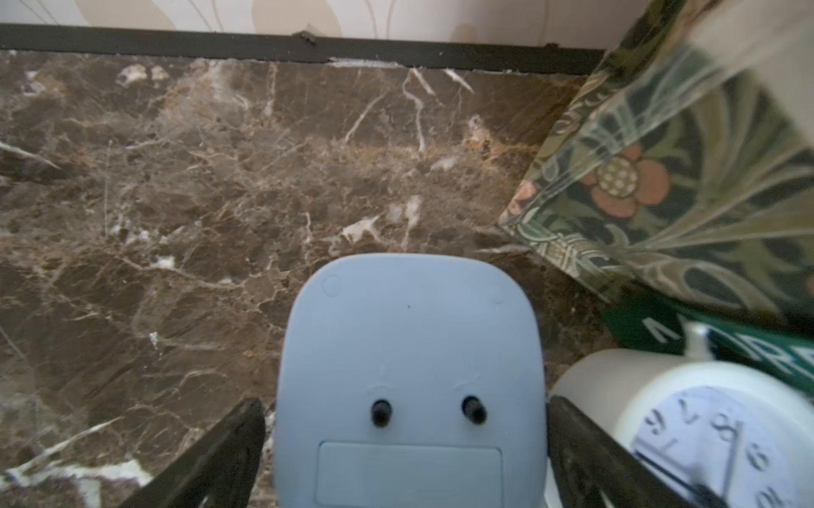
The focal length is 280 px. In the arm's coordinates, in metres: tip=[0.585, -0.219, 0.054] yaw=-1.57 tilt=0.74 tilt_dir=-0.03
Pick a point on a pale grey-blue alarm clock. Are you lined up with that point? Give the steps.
Pale grey-blue alarm clock: pixel (409, 333)
Spot straight below the gripper: (403, 414)
Offset right in the image ≈ 0.001 m
Offset up in the image ≈ 0.025 m
Image right, in the arm's axes = (cos(yaw), sin(yaw)) = (cos(-1.57), sin(-1.57)) = (0.001, -1.000)
Image up, in the arm's axes = (-sin(yaw), cos(yaw)) = (1.000, 0.001)
Move = offset right × image right + offset up × image up = 0.001 × (0.001, -1.000) + 0.025 × (1.000, 0.001) = (0.025, -0.001) m
Target = tip + move = (0.585, -0.219) + (0.025, -0.001) = (0.610, -0.220) m
Length of the move = √(0.025² + (-0.001)²) = 0.025 m
Lined up (within 0.02 m)? 0.025 ≥ 0.02, so no
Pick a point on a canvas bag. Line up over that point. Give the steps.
Canvas bag: pixel (661, 175)
Spot straight below the gripper: (403, 414)
Offset right in the image ≈ 0.070 m
Offset up in the image ≈ 0.063 m
Image right, in the arm's axes = (cos(yaw), sin(yaw)) = (cos(-1.57), sin(-1.57)) = (0.001, -1.000)
Image up, in the arm's axes = (-sin(yaw), cos(yaw)) = (1.000, 0.001)
Move = offset right × image right + offset up × image up = 0.070 × (0.001, -1.000) + 0.063 × (1.000, 0.001) = (0.063, -0.070) m
Target = tip + move = (0.585, -0.219) + (0.063, -0.070) = (0.648, -0.289) m
Length of the move = √(0.063² + (-0.070)²) = 0.094 m
Lined up to begin with (within 0.02 m)? 0.094 ≥ 0.02, so no
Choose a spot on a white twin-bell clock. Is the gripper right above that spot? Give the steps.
White twin-bell clock: pixel (705, 430)
Spot straight below the gripper: (403, 414)
Offset right in the image ≈ 0.100 m
Offset up in the image ≈ -0.005 m
Image right, in the arm's axes = (cos(yaw), sin(yaw)) = (cos(-1.57), sin(-1.57)) = (0.001, -1.000)
Image up, in the arm's axes = (-sin(yaw), cos(yaw)) = (1.000, 0.001)
Move = offset right × image right + offset up × image up = 0.100 × (0.001, -1.000) + (-0.005) × (1.000, 0.001) = (-0.005, -0.100) m
Target = tip + move = (0.585, -0.219) + (-0.005, -0.100) = (0.580, -0.319) m
Length of the move = √((-0.005)² + (-0.100)²) = 0.100 m
Lined up (within 0.02 m)? 0.100 ≥ 0.02, so no
